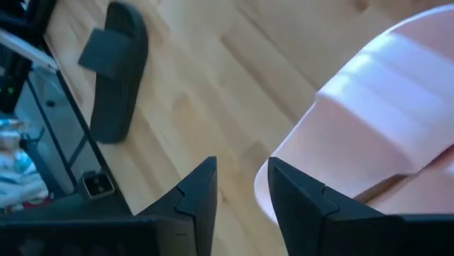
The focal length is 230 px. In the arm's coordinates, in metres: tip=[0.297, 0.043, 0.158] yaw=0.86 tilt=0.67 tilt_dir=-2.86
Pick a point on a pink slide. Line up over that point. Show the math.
Pink slide: at (372, 131)
Where the gripper would land: (316, 145)
Gap right in the image: about 0.049 m
Gap up in the image: about 0.016 m
Image right, in the arm's axes = (cos(yaw), sin(yaw)) = (cos(0.86), sin(0.86)) = (0.652, 0.758)
Image up, in the arm's axes = (-sin(yaw), cos(yaw)) = (-0.758, 0.652)
Move = gap right * image right + gap up * image up = 0.049 * (0.652, 0.758) + 0.016 * (-0.758, 0.652) = (0.020, 0.048) m
Target = tip + move = (0.297, 0.043) + (0.020, 0.048) = (0.317, 0.091) m
Length of the move = sqrt(0.020^2 + 0.048^2) = 0.052 m
Lined up already (within 0.02 m)? 0.052 >= 0.02, so no
